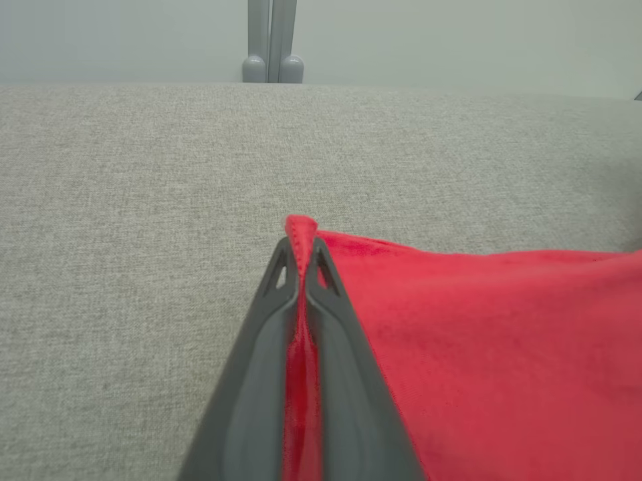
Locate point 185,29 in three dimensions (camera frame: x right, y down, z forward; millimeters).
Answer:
(-202, -317, 459)

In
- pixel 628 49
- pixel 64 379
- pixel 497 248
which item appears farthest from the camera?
pixel 628 49

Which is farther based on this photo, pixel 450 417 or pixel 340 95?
pixel 340 95

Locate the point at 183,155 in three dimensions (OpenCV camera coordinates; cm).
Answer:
(-8.1, -5.1, 18.5)

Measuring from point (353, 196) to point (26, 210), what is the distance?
16.9 cm

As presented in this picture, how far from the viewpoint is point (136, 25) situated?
0.435m

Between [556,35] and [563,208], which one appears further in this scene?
[556,35]

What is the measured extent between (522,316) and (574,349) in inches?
1.07

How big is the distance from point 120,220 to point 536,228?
0.227 m

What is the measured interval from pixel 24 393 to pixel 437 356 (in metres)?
0.159

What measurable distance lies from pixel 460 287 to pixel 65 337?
16.9 centimetres

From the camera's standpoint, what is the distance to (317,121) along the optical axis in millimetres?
231

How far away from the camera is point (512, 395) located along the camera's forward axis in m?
0.140

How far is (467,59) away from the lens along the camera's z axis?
25.03 inches

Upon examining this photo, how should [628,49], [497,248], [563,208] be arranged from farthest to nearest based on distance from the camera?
[628,49], [563,208], [497,248]

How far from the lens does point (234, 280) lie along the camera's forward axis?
14.5 cm

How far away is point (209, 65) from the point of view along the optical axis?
0.511 metres

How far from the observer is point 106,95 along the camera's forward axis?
21.7 cm

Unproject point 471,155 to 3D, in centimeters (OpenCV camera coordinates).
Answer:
(10.3, -5.9, 23.4)

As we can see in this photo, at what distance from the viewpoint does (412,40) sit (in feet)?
1.879

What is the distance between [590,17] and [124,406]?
3.013 feet

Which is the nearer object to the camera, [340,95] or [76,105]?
[76,105]

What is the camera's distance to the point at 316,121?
23.2 centimetres
